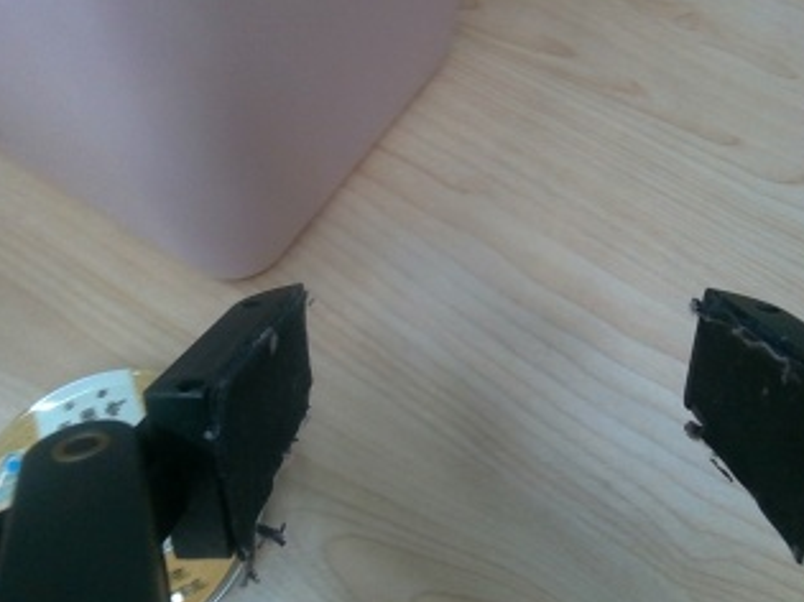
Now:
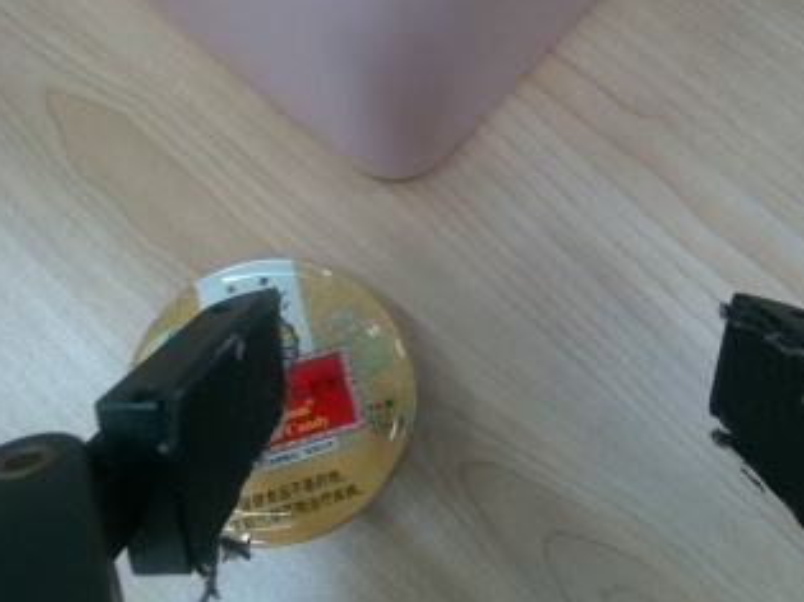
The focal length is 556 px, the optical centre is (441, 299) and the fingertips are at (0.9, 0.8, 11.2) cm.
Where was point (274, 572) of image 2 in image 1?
out of view
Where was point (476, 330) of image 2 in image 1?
[327, 408]
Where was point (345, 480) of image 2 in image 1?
[189, 576]
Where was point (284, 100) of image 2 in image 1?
[126, 221]
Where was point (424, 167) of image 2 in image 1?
[267, 263]
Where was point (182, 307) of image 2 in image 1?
[18, 431]
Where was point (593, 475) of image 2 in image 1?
[452, 530]
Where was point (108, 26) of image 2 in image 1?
out of view
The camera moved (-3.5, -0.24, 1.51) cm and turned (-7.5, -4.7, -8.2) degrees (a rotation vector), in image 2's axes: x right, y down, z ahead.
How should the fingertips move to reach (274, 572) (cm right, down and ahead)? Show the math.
Same point in image 1: out of view, so can't triangulate
Depth: about 14.6 cm
Right of the camera = (x - centre x) * depth / focal length = (274 - 441) * 14.6 / 556 = -4.4 cm
Down from the camera = (y - centre y) * depth / focal length = (572 - 299) * 14.6 / 556 = 7.2 cm
Offset = (right, down, depth) - fingertips = (-4.4, 7.2, 14.6) - (0.9, 0.8, 11.2) = (-5.3, 6.4, 3.4) cm
If I closed now, would that point be between the fingertips? no
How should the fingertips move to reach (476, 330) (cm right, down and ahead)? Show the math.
Same point in image 1: (327, 408)
Lens distortion: small
Corrected for the turn = (327, 408) rotated by (7.5, 4.7, 8.2) degrees = (366, 320)
Shift in x = 366 - 476 = -110 px
Pixels from centre = 366 - 441 = -75 px
Depth = (focal length * move right - pixels from centre * move ahead) / shift = (556 * (-3.5) - (-75) * 1.51) / (-110) = (-1946 - (-113.25)) / (-110) = -1832.75 / (-110) = 16.7 cm
Right of the camera = (x - centre x) * depth / focal length = (476 - 441) * 16.7 / 556 = 1.1 cm
Down from the camera = (y - centre y) * depth / focal length = (330 - 299) * 16.7 / 556 = 0.9 cm
Offset = (right, down, depth) - fingertips = (1.1, 0.9, 16.7) - (0.9, 0.8, 11.2) = (0.2, 0.1, 5.5) cm
If I closed now, would that point be between the fingertips? no
